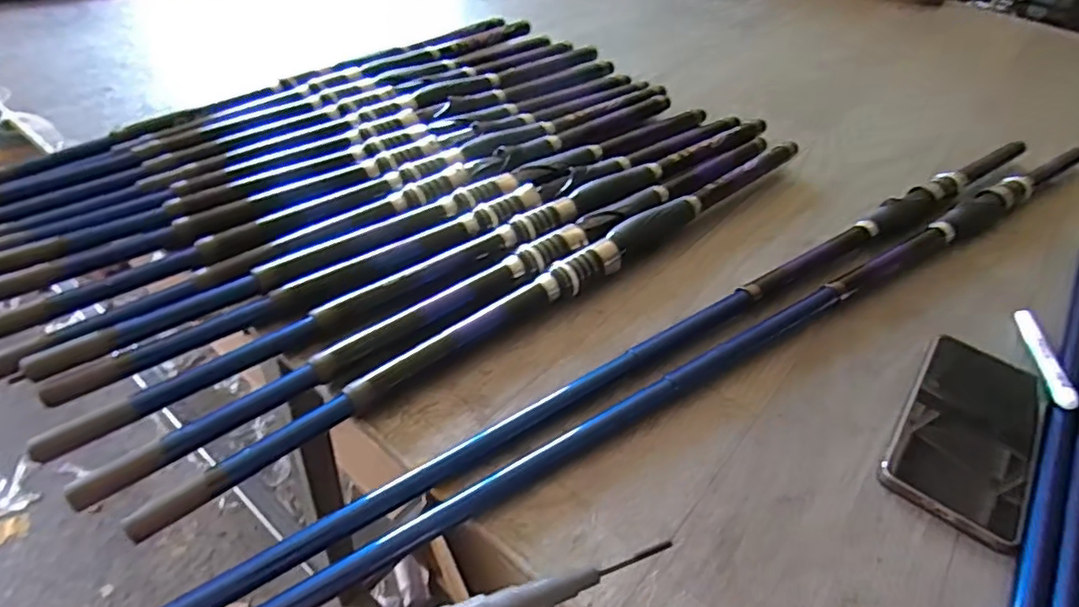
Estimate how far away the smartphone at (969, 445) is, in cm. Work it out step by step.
Opposite edges: (1013, 365), (946, 523)
True size parallel to the image plane ≈ 11.3 cm
Apparent size = √((1013 − 946)² + (523 − 365)²) = 172 px
Focal length ≈ 620 px
Distance from the camera = focal length × true size / apparent size = 620 × 11.3 / 172 = 40.7 cm
